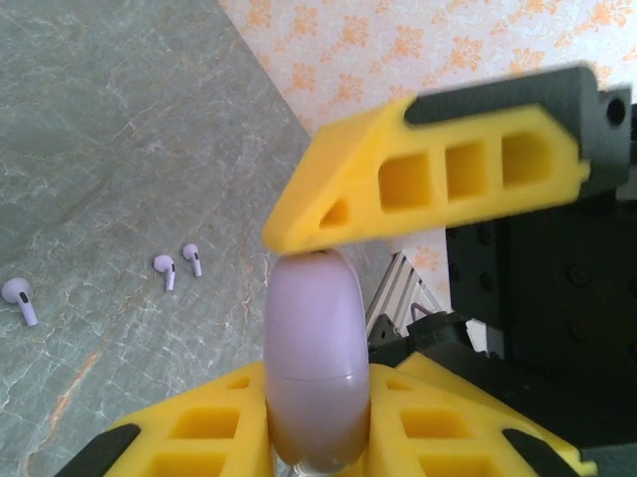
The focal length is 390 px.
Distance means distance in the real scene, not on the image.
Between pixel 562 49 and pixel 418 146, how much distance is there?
0.673 meters

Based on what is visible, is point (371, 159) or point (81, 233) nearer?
point (371, 159)

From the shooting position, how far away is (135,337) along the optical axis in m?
0.306

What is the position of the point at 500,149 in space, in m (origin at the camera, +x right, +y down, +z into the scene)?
(0.036, -0.017, 0.074)

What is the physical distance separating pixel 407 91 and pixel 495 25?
16.0 centimetres

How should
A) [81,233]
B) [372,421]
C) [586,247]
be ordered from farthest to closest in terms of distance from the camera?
[81,233], [586,247], [372,421]

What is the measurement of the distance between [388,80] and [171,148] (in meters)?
0.421

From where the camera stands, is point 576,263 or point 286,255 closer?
point 286,255

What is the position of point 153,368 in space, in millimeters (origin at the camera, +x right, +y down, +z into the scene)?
(-126, 101, 306)

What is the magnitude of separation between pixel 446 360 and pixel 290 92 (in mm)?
706

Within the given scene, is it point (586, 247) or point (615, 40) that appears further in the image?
point (615, 40)

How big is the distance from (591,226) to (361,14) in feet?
2.220

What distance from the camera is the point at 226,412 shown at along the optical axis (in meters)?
0.069

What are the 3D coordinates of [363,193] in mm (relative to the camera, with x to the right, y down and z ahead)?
(9, -9, 73)

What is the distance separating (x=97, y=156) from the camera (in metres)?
0.354

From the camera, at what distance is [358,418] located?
0.069 meters

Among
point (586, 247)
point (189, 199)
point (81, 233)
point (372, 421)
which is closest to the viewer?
point (372, 421)

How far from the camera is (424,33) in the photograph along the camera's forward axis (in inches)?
24.99

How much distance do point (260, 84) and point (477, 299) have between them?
2.019 feet

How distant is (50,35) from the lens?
1.233ft

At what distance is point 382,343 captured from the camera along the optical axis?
570 mm

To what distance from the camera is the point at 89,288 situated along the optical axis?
0.971ft

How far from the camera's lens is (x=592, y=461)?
0.088 meters
